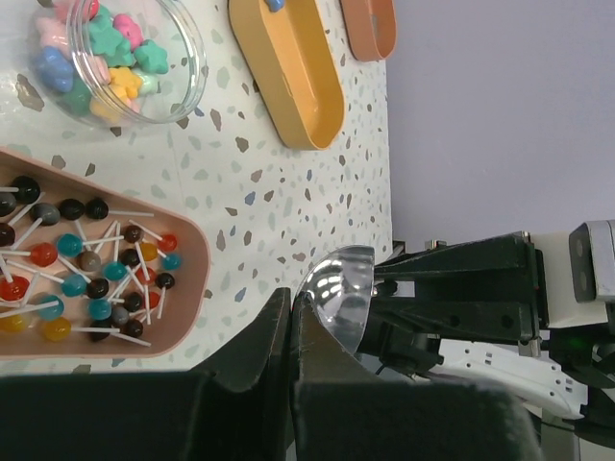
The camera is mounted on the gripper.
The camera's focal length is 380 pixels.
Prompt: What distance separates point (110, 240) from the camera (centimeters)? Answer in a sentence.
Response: From where the picture was taken, point (110, 240) is about 25.9 centimeters away.

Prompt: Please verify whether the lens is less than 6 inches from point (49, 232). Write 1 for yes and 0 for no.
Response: 0

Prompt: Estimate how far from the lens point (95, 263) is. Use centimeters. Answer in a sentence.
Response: Seen from the camera, point (95, 263) lies at a depth of 24.6 centimeters.

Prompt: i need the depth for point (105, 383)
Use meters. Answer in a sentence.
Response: The range from the camera to point (105, 383) is 0.033 meters.

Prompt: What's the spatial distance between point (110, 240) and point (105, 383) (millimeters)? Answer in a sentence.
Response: Measured point to point, point (110, 240) and point (105, 383) are 258 millimeters apart.

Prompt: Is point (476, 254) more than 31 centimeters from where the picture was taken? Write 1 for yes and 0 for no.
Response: 0

